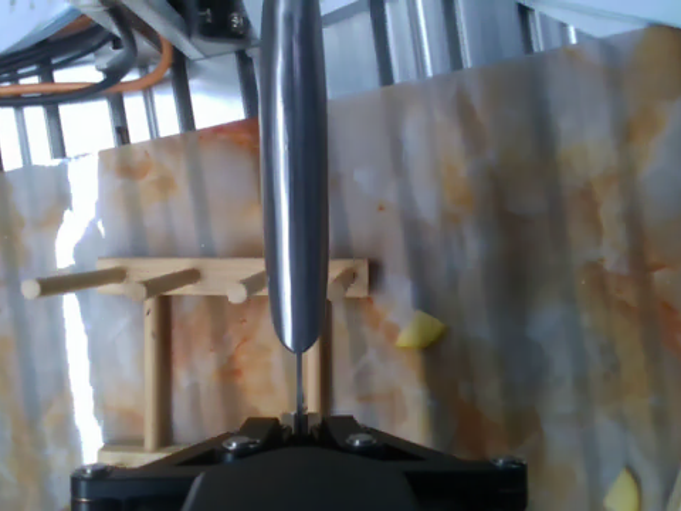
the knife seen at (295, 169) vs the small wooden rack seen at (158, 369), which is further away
the small wooden rack

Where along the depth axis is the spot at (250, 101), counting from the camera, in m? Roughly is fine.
about 0.37 m

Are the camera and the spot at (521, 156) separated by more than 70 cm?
no

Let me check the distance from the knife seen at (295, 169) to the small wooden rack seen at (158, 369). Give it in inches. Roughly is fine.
about 10 in

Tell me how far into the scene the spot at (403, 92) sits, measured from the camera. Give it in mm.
about 363 mm

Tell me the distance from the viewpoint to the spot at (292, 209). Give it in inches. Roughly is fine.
about 6 in

